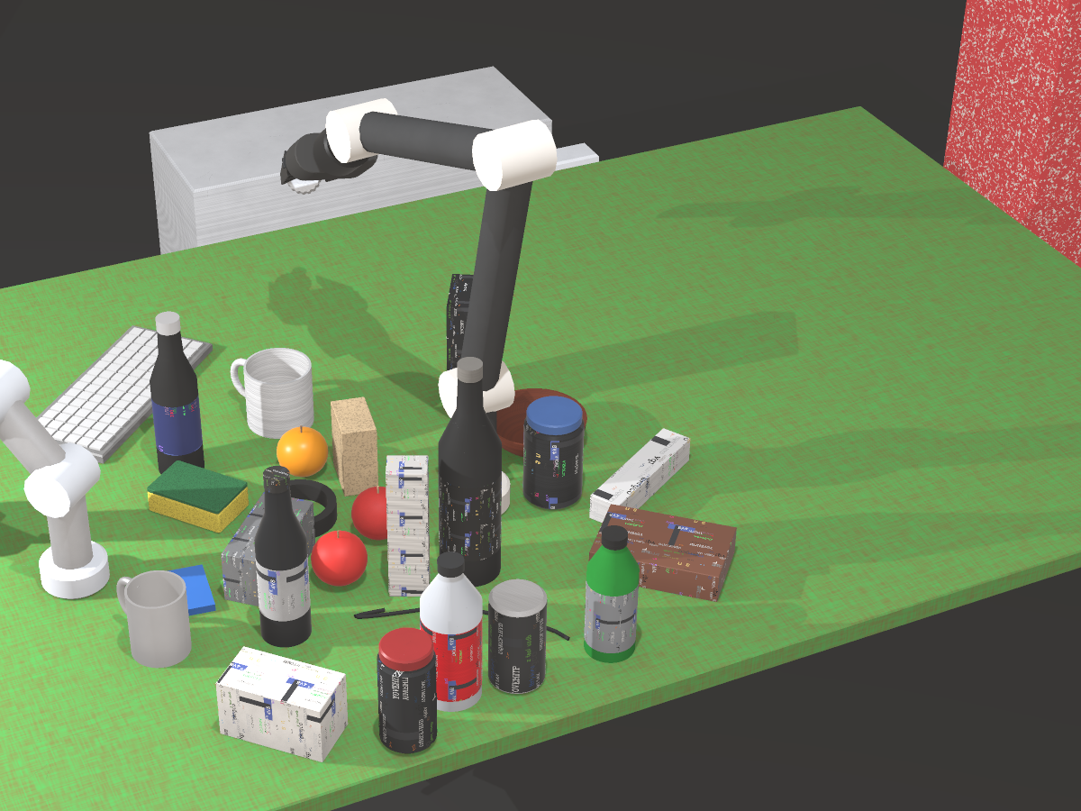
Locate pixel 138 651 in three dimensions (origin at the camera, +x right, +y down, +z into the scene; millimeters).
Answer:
(-466, 284, 2435)

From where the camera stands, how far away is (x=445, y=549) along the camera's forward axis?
2.558 m

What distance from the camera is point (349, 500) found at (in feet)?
8.911

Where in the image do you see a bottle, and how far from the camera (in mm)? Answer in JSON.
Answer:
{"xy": [612, 599], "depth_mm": 2409}

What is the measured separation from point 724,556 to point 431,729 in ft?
1.504

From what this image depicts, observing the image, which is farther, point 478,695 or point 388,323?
point 388,323

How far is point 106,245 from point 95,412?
7.036 ft

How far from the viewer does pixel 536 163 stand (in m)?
2.337

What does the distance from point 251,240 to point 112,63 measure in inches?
104.39

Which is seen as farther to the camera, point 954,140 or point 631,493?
point 954,140

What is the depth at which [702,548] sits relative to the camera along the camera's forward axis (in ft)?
8.472

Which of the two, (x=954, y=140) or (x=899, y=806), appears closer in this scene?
(x=899, y=806)

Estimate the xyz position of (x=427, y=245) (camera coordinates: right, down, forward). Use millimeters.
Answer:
(-176, -248, 3267)

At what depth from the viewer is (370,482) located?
2721 mm

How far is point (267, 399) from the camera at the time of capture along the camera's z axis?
2794mm

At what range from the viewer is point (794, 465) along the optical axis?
9.182 feet

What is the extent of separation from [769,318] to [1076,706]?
1034 millimetres

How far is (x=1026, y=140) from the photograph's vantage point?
174.60 inches
